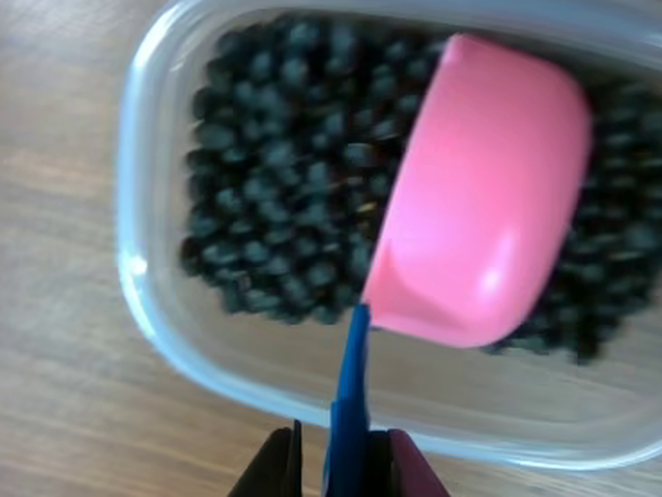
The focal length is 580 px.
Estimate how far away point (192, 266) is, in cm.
16.8
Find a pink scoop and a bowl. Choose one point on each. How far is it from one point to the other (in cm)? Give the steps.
Pink scoop: pixel (494, 165), depth: about 14.1 cm
Bowl: pixel (517, 408), depth: about 23.7 cm
Offset across the image: about 9.3 cm
Depth offset = 23.7 - 14.1 = 9.6 cm
Straight-line distance = sqrt(offset across the image^2 + depth offset^2) = sqrt(9.3^2 + 9.6^2) = 13.4 cm
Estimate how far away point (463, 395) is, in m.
0.239
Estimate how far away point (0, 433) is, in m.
0.286
